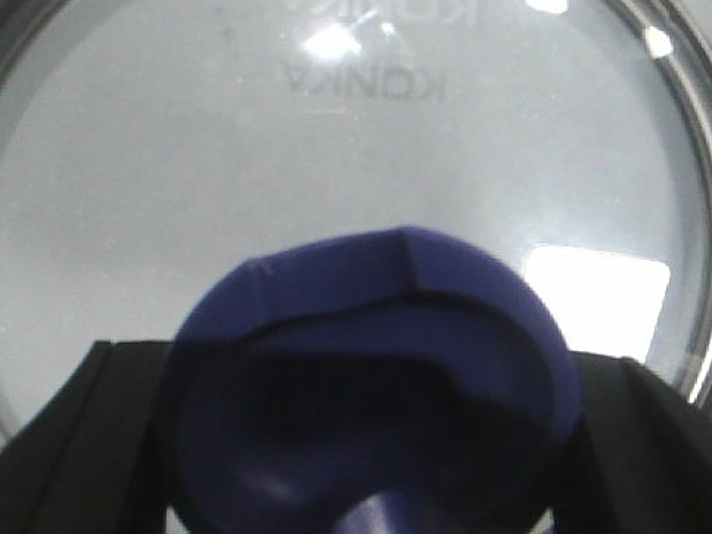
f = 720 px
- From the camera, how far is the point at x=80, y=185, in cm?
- 15.1 centimeters.
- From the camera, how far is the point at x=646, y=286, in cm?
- 16.5 centimeters.
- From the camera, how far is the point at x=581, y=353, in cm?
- 10.5 centimeters.
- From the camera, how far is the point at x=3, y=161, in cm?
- 14.9 centimeters.
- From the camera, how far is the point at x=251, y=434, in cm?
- 9.1 centimeters.
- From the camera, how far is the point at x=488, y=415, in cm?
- 9.2 centimeters.
